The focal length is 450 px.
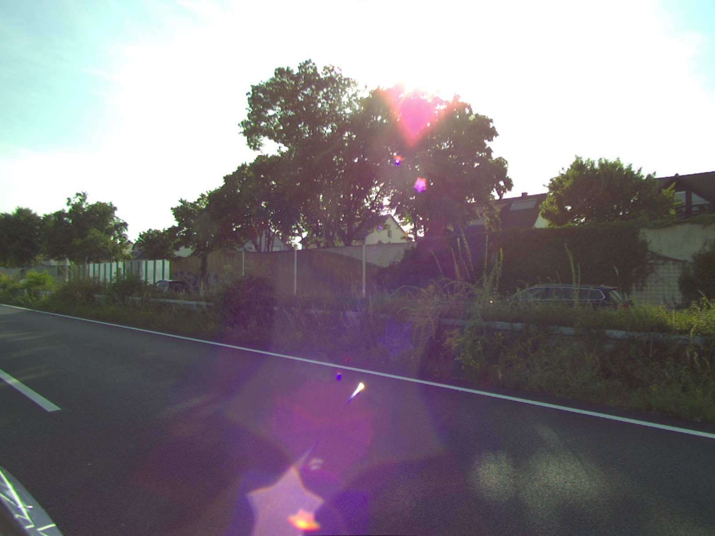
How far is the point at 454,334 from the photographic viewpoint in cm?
719

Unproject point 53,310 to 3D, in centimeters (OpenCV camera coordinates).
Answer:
(-1268, 172, 1878)

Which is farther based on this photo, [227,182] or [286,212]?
[227,182]

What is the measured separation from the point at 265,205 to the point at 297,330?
3324 centimetres

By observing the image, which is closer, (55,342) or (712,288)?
(55,342)

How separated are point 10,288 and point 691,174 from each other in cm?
5144

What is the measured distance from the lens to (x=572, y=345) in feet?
19.7

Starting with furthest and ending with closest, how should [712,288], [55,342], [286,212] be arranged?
[286,212]
[712,288]
[55,342]

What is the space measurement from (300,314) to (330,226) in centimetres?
2552

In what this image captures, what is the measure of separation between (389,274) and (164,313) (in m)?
12.4

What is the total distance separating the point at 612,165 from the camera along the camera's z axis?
20.1 metres

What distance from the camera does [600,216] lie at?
779 inches

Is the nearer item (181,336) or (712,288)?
(181,336)

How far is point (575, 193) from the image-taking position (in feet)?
65.6

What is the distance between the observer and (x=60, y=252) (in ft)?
233

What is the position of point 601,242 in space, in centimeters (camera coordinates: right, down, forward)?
(930, -94, 1685)

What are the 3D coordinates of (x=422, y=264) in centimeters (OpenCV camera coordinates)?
(323, -17, 2228)

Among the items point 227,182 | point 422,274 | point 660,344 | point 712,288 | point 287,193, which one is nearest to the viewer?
point 660,344

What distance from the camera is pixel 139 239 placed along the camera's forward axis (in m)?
53.5

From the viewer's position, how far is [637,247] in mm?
16008

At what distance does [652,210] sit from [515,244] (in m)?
6.73

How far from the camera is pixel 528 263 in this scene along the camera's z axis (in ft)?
61.5

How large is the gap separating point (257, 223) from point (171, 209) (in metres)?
10.2
